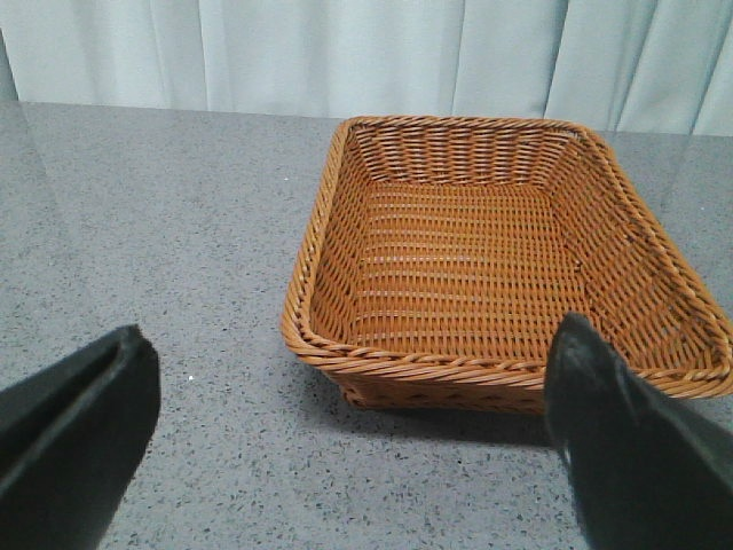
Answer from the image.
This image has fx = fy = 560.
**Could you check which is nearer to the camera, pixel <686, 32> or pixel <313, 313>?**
Between pixel <313, 313> and pixel <686, 32>, the nearer to the camera turns out to be pixel <313, 313>.

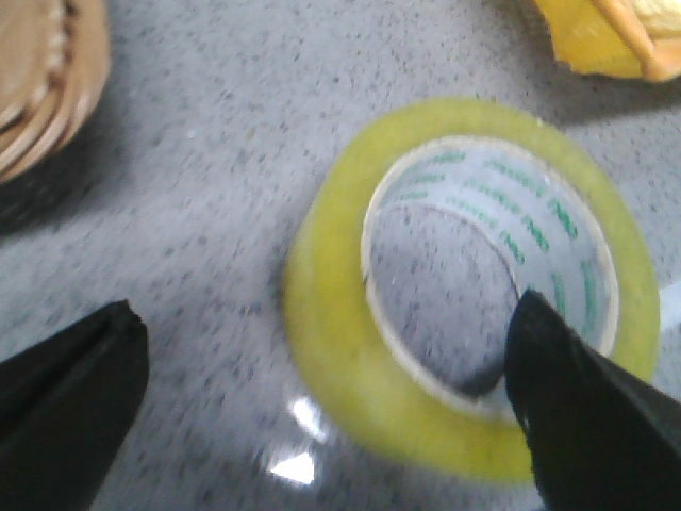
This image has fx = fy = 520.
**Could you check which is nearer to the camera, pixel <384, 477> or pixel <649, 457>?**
Between pixel <649, 457> and pixel <384, 477>, the nearer to the camera turns out to be pixel <649, 457>.

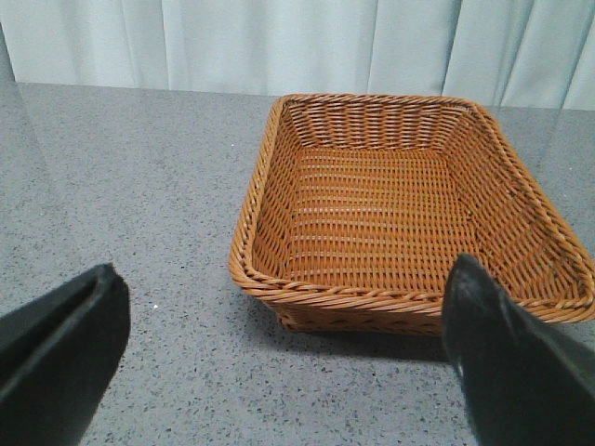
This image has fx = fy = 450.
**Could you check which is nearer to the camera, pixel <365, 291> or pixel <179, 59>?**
Between pixel <179, 59> and pixel <365, 291>, the nearer to the camera turns out to be pixel <365, 291>.

